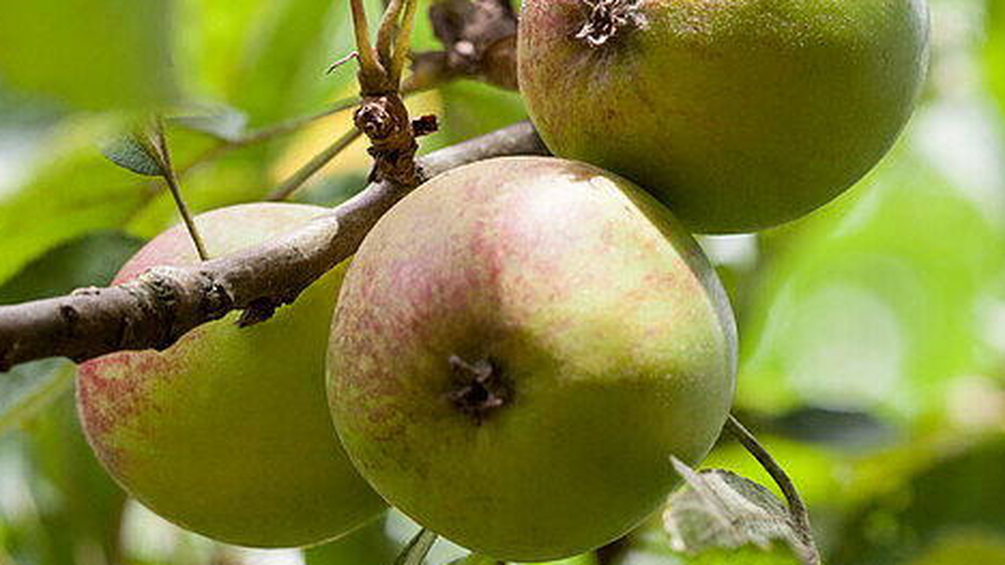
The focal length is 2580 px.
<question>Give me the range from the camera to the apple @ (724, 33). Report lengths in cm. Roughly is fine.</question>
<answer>41 cm</answer>
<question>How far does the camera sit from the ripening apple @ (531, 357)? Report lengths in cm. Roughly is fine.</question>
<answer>39 cm</answer>
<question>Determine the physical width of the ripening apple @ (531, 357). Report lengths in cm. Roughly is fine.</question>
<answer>6 cm</answer>
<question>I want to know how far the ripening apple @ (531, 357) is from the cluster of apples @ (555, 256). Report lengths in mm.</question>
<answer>16 mm</answer>
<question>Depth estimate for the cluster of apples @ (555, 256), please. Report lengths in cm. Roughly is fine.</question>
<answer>40 cm</answer>
